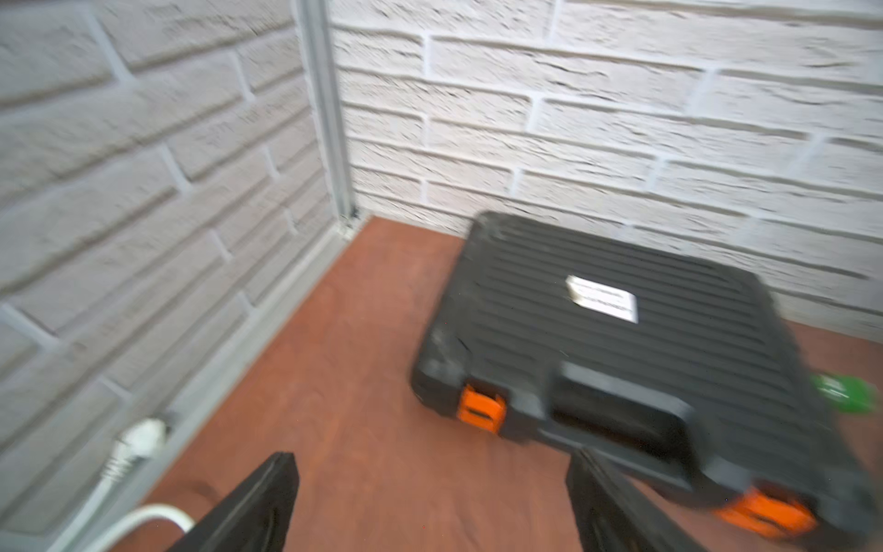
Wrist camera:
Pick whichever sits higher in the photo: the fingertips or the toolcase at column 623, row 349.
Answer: The toolcase at column 623, row 349.
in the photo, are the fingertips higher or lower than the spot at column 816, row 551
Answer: Higher.
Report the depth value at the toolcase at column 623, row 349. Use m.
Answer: About 0.296 meters.
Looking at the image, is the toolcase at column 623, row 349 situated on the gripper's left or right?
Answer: Right.
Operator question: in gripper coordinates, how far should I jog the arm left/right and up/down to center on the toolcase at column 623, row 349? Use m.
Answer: 0.180 meters right / 0.101 meters down.
